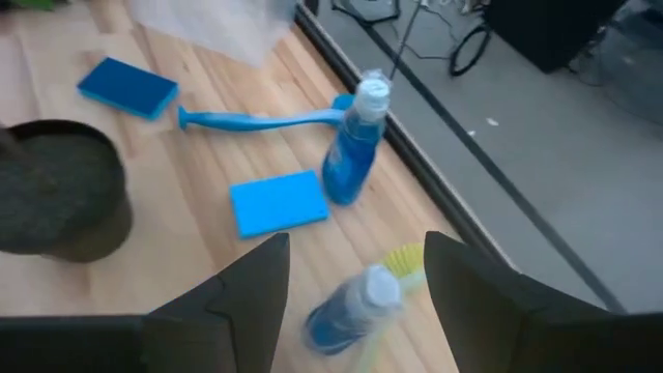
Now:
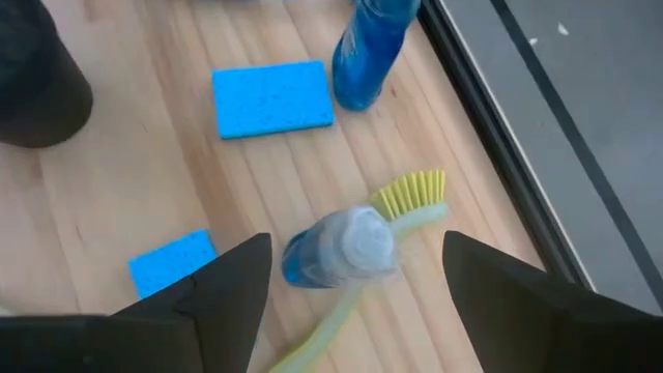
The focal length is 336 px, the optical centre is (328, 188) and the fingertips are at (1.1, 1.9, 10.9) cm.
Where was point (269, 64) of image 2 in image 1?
[273, 177]
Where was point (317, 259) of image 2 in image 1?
[347, 311]
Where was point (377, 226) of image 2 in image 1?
[388, 277]
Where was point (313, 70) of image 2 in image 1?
[308, 178]
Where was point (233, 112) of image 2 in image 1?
[250, 216]
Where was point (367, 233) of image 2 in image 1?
[382, 282]
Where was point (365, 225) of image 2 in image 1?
[379, 277]
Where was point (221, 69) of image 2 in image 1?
[236, 184]
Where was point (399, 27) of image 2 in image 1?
[373, 146]
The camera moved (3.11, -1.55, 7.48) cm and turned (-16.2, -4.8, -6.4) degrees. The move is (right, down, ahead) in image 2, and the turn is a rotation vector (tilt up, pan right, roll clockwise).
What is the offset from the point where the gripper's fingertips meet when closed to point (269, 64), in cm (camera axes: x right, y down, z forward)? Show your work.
In image 1: (273, 177)
Lens distortion: small
Without the rotation = (273, 177) rotated by (16.2, 4.8, 6.4) degrees = (307, 74)
Disparity in x = 307 - 269 = 38 px
Pixels from centre = 307 - 328 = -21 px
Depth = (focal length * move right - pixels from centre * move ahead) / disparity = (336 * 3.11 - (-21) * 7.48) / 38 = (1044.96 - (-157.08)) / 38 = 1202.04 / 38 = 31.6 cm
Right of the camera = (x - centre x) * depth / focal length = (269 - 328) * 31.6 / 336 = -5.5 cm
Down from the camera = (y - centre y) * depth / focal length = (64 - 188) * 31.6 / 336 = -11.7 cm
Offset = (right, down, depth) - fingertips = (-5.5, -11.7, 31.6) - (1.1, 1.9, 10.9) = (-6.6, -13.6, 20.7) cm
Is that point where the fingertips would close? no
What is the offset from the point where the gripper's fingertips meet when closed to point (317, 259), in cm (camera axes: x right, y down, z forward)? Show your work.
In image 1: (347, 311)
Lens distortion: small
Without the rotation = (347, 311) rotated by (16.2, 4.8, 6.4) degrees = (366, 214)
Disparity in x = 366 - 317 = 49 px
Pixels from centre = 366 - 328 = 38 px
Depth = (focal length * move right - pixels from centre * move ahead) / disparity = (336 * 3.11 - 38 * 7.48) / 49 = (1044.96 - 284.24) / 49 = 760.72 / 49 = 15.5 cm
Right of the camera = (x - centre x) * depth / focal length = (317 - 328) * 15.5 / 336 = -0.5 cm
Down from the camera = (y - centre y) * depth / focal length = (259 - 188) * 15.5 / 336 = 3.3 cm
Offset = (right, down, depth) - fingertips = (-0.5, 3.3, 15.5) - (1.1, 1.9, 10.9) = (-1.6, 1.4, 4.6) cm
Is that point where the fingertips would close? no
